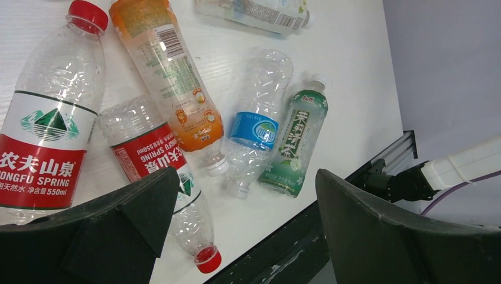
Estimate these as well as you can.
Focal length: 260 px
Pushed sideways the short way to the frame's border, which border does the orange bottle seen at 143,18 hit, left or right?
left
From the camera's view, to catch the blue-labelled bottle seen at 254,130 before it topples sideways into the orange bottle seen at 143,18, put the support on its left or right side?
left
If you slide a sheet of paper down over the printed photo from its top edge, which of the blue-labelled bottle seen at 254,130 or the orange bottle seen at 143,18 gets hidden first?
the orange bottle
